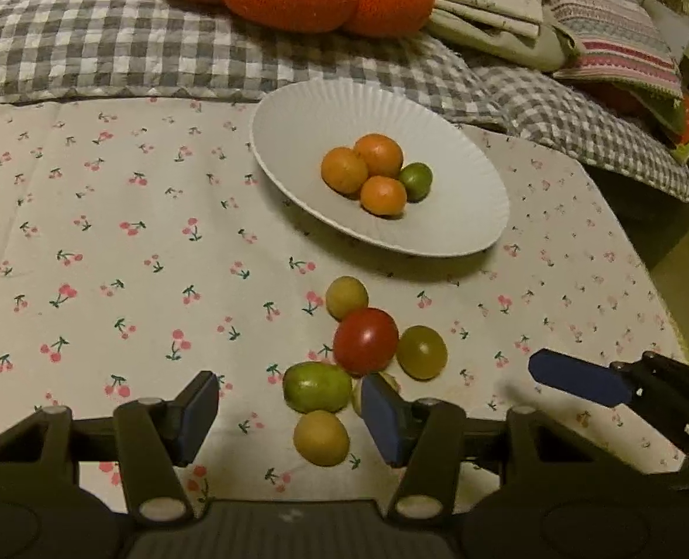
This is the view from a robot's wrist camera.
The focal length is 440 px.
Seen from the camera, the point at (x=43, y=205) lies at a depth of 10 in.
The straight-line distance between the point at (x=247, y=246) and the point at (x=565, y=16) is 27 in.
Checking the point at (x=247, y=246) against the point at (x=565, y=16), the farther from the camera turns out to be the point at (x=565, y=16).
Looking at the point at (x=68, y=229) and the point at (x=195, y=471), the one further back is the point at (x=68, y=229).
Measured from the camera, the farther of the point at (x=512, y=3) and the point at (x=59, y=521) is the point at (x=512, y=3).
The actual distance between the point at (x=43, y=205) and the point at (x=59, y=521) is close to 11 in.
